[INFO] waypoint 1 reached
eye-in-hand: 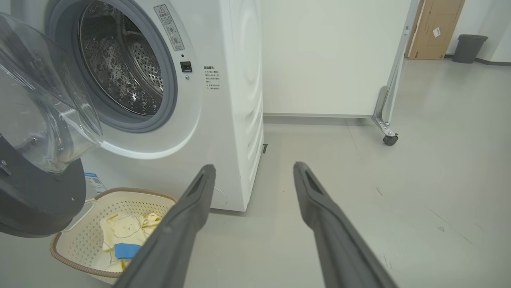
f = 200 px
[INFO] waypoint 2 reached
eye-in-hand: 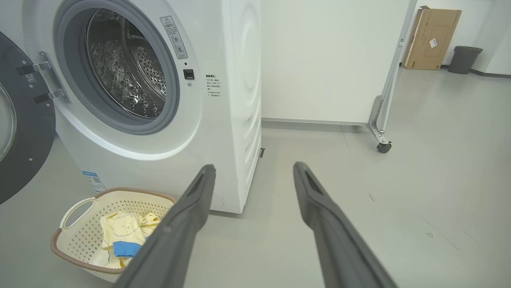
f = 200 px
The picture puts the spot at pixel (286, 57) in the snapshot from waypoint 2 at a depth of 38 in.
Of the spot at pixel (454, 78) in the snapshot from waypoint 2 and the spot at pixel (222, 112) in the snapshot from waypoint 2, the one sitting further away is the spot at pixel (454, 78) in the snapshot from waypoint 2.
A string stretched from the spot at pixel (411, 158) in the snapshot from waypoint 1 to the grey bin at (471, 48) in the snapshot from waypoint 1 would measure 100 in.
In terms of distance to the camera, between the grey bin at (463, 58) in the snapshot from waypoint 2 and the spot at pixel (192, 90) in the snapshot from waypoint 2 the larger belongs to the grey bin at (463, 58) in the snapshot from waypoint 2.
